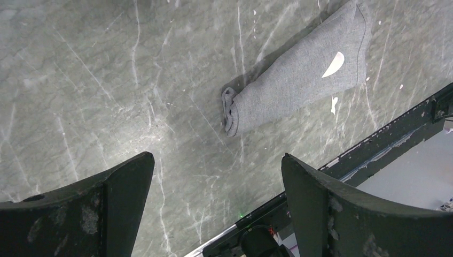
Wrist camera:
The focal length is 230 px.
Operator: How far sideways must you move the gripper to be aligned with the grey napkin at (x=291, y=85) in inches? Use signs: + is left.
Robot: -3.8
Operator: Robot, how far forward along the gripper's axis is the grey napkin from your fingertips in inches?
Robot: 6.9
